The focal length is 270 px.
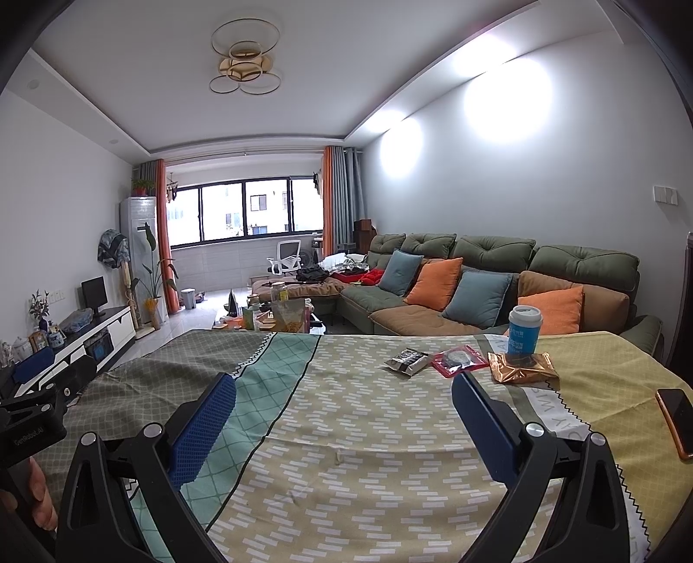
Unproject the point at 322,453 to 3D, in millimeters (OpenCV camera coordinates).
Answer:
(-17, 135, 204)

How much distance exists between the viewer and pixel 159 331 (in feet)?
8.303

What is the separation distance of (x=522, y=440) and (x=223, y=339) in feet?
1.526

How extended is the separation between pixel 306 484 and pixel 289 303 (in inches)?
42.84

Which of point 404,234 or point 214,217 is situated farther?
point 214,217

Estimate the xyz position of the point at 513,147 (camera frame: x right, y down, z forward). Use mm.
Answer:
(1184, -1040, 1339)

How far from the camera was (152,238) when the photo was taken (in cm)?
254.9

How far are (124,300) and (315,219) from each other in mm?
3569

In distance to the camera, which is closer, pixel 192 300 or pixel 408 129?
pixel 408 129

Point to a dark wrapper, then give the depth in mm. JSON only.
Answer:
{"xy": [406, 362], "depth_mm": 345}

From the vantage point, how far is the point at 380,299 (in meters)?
2.000

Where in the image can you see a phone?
(678, 420)

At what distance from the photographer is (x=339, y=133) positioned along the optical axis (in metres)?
3.114

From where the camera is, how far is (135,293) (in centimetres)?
244.8

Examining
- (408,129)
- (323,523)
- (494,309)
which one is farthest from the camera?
(408,129)

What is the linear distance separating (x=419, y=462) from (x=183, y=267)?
4941 mm

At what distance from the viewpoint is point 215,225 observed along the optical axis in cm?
434.4

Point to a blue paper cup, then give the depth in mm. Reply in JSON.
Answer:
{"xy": [524, 331], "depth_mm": 322}

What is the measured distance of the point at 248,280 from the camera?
4461 mm

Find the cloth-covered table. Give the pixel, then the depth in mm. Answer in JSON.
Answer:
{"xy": [347, 433], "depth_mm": 230}

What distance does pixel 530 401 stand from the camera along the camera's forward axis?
0.234m

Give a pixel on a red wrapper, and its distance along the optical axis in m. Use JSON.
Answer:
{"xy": [459, 360], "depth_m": 0.347}

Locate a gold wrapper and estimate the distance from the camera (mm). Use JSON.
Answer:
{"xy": [522, 371], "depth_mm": 277}
